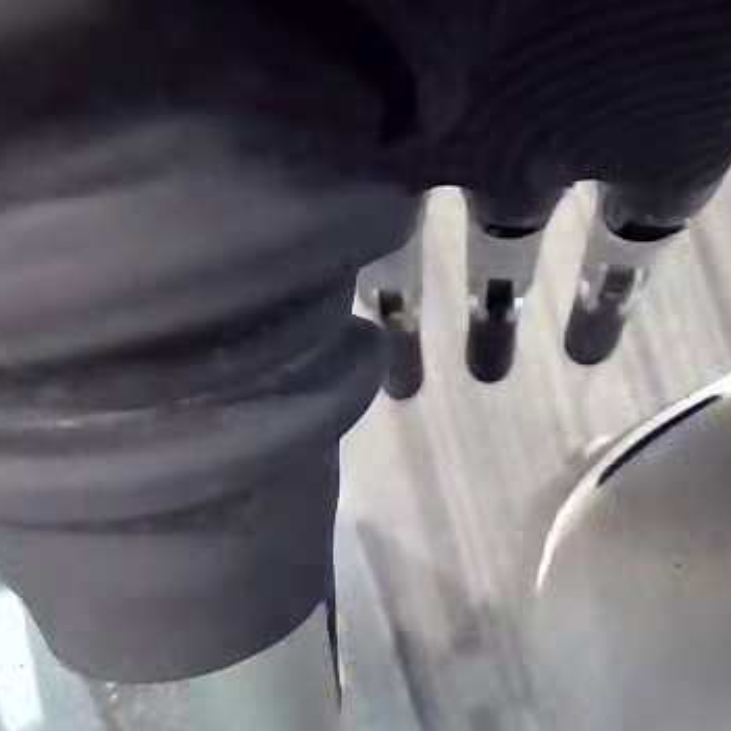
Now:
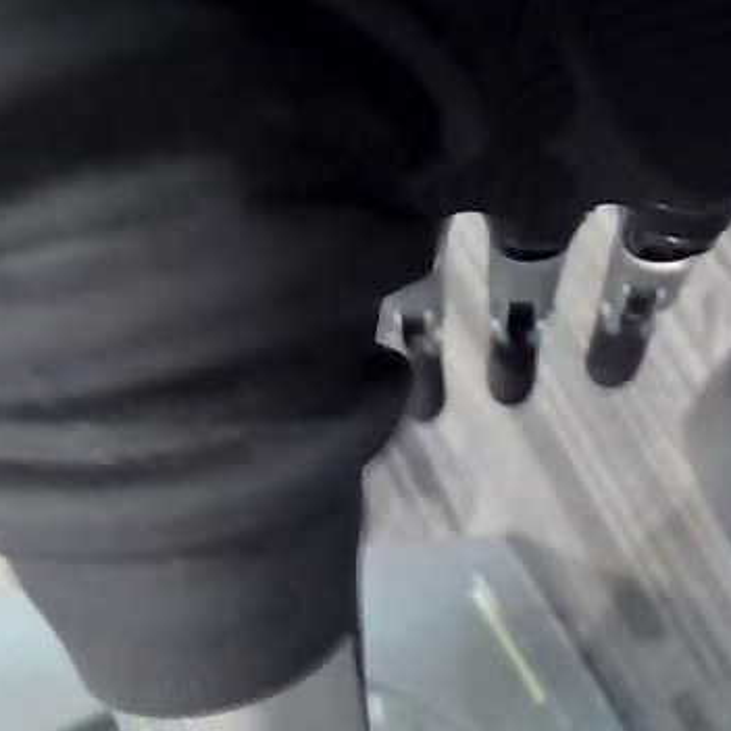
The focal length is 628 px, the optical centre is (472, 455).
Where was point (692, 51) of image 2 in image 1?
on the gripper
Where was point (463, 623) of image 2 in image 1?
hidden
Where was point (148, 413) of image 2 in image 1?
on the gripper
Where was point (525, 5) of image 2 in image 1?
on the gripper
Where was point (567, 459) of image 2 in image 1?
[432, 462]
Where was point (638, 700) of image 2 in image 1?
[439, 704]
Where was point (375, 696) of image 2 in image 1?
hidden
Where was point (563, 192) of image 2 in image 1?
on the gripper
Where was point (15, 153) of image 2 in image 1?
on the gripper
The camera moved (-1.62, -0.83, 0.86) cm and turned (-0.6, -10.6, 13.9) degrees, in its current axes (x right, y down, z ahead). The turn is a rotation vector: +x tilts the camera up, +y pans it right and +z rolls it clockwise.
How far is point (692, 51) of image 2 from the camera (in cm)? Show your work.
In image 1: it moves with the camera, so can't triangulate
Depth by eye: about 6.5 cm
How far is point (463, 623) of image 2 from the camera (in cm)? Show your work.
In image 1: hidden, so can't triangulate
Depth by eye: about 40.0 cm
